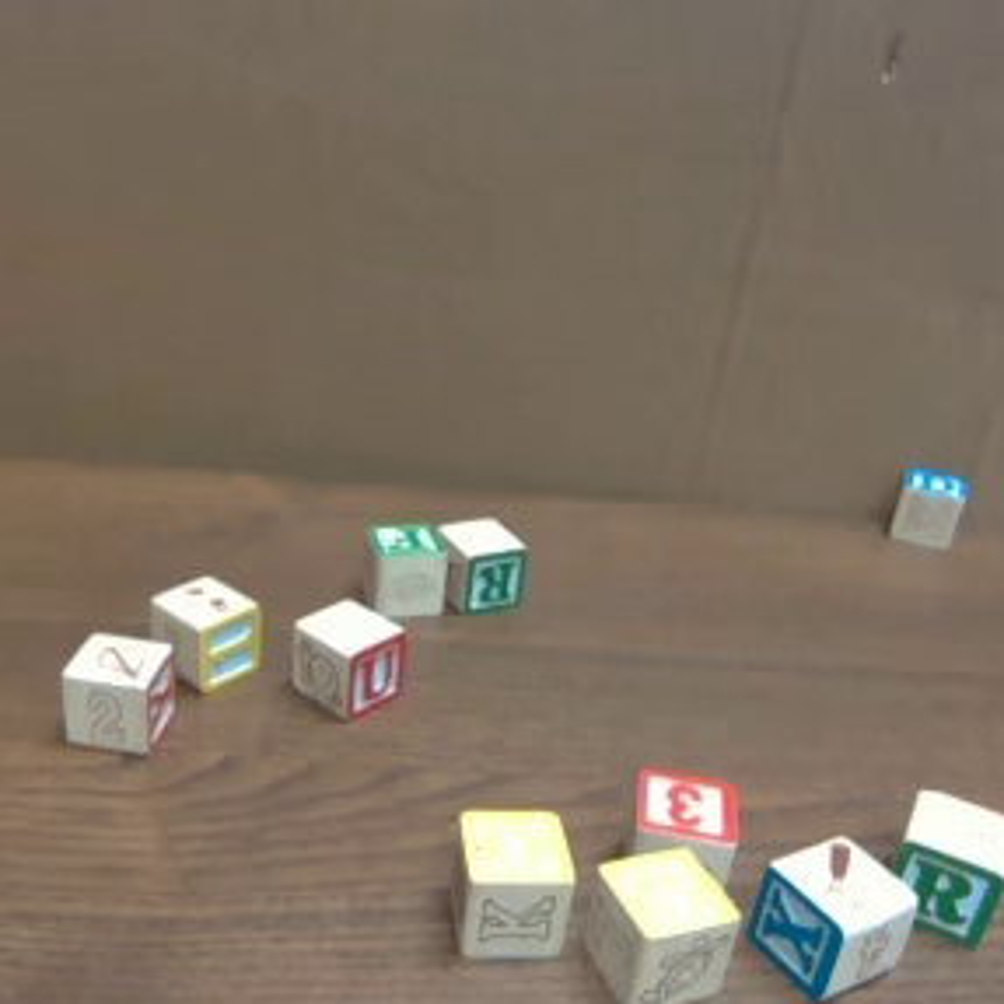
> A tray lid slides in from the camera's right side. Which is hidden last: the number block at (x=830, y=928) or the plain wooden cube at (x=659, y=921)?
The plain wooden cube
> If the robot clears objects from left to right in the image, which does it pick first, the plain wooden cube at (x=659, y=921) or the number block at (x=830, y=928)?
The plain wooden cube
